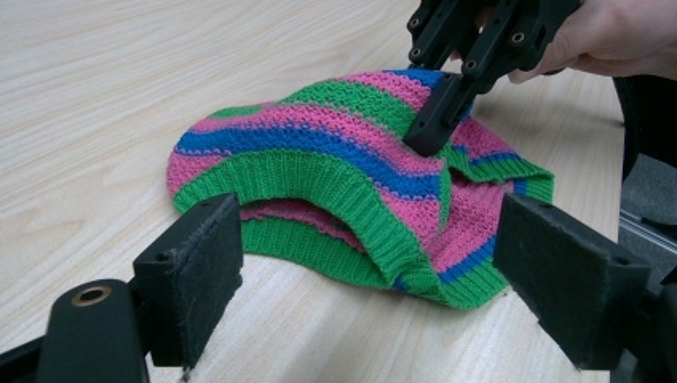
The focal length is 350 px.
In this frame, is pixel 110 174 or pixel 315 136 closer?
pixel 315 136

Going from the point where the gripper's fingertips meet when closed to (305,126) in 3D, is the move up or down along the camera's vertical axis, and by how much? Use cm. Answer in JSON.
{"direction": "up", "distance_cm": 3.7}

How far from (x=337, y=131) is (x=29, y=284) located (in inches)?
5.68

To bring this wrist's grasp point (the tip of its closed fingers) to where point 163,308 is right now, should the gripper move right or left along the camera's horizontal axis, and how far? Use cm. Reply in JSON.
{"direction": "left", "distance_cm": 4.4}

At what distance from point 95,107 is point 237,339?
17.7 cm

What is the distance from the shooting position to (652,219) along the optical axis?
1.183 metres

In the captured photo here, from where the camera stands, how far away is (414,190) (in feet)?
0.560

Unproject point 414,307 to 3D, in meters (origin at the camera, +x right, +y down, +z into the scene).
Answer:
(0.035, 0.054, 0.161)

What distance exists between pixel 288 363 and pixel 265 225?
64mm

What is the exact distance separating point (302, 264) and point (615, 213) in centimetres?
20.8

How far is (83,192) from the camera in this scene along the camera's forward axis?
175 millimetres

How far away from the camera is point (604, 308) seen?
0.064m

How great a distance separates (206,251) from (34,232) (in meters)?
0.137

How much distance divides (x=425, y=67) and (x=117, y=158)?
0.593 feet

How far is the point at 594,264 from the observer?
65mm

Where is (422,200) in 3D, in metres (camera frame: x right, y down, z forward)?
(0.041, 0.004, 0.170)

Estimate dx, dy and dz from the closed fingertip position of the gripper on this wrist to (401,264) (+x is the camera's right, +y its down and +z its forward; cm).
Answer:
(1.8, 2.5, 4.1)

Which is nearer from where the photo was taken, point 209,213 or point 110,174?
point 209,213

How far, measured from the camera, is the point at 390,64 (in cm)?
31.1

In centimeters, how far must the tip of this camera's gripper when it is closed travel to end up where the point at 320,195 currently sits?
4.8

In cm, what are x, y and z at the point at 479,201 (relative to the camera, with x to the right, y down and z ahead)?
(8.0, 0.6, 19.6)

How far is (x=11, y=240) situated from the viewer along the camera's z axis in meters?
0.153

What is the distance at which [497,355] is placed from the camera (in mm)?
152

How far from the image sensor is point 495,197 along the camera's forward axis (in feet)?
0.669

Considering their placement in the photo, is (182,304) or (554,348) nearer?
(182,304)

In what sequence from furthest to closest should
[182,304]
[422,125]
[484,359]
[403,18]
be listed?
1. [403,18]
2. [422,125]
3. [484,359]
4. [182,304]

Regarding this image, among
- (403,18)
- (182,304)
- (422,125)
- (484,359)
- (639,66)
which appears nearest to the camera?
(182,304)
